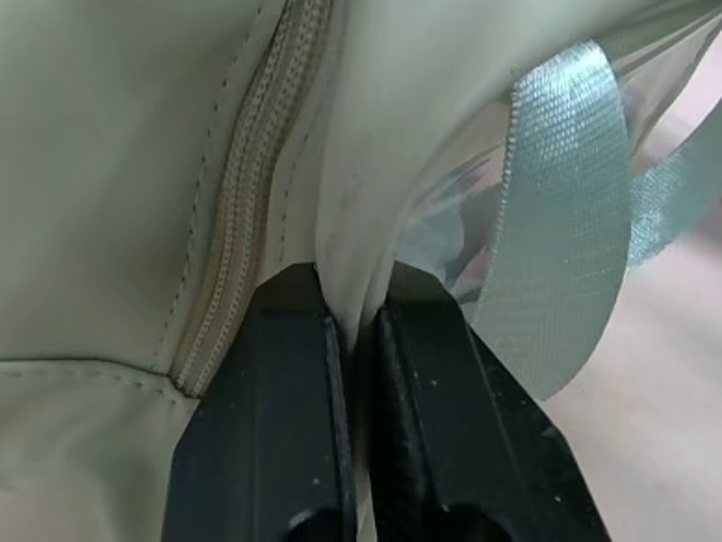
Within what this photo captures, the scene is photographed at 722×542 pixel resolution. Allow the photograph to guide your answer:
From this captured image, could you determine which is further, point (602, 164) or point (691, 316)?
point (691, 316)

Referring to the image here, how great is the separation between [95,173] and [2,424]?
51 mm

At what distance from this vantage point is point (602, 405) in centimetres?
24.9

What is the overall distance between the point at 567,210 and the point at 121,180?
0.063m

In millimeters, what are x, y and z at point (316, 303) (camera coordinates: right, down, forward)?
(-5, 4, 83)

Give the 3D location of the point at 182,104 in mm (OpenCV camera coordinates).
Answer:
(-25, -24, 100)

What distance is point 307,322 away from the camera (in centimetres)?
7.7

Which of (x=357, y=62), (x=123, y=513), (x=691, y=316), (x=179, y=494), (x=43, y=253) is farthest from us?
(x=691, y=316)

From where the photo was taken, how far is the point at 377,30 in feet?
0.278

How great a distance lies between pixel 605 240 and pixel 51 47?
0.272ft

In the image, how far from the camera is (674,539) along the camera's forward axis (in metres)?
0.217

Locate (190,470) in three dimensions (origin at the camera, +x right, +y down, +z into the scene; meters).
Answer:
(-0.015, 0.018, 0.064)

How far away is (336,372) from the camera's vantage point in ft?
0.233

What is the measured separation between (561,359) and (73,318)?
0.266ft

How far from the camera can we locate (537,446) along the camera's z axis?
0.067 meters

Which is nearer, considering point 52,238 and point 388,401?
point 388,401

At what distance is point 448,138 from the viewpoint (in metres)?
0.081

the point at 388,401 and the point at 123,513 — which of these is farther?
the point at 123,513

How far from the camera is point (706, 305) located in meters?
0.303

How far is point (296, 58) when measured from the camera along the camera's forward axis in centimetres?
9.6

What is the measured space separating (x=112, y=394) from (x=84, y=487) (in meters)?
0.025

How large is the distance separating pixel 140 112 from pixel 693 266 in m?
0.279

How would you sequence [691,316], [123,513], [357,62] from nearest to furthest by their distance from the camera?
[357,62] → [123,513] → [691,316]
